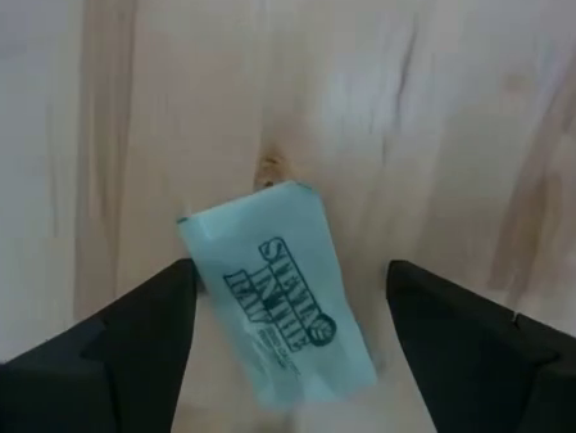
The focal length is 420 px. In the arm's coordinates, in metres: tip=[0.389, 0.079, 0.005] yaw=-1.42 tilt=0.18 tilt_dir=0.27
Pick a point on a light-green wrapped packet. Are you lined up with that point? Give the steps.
Light-green wrapped packet: at (281, 296)
Going straight down, the gripper lands at: (294, 277)
Error right in the image ~ -0.003 m
Error up in the image ~ -0.006 m
Image right, in the arm's axes = (cos(yaw), sin(yaw)) = (cos(-1.42), sin(-1.42)) = (0.150, -0.989)
Image up, in the arm's axes = (-sin(yaw), cos(yaw)) = (0.989, 0.150)
Move = error right * image right + error up * image up = -0.003 * (0.150, -0.989) + (-0.006) * (0.989, 0.150) = (-0.006, 0.002) m
New position = tip + move = (0.389, 0.079) + (-0.006, 0.002) = (0.383, 0.081) m
Distance to move = sqrt((-0.006)**2 + 0.002**2) = 0.006 m
Lined up (within 0.02 m)? 0.006 < 0.02, so yes
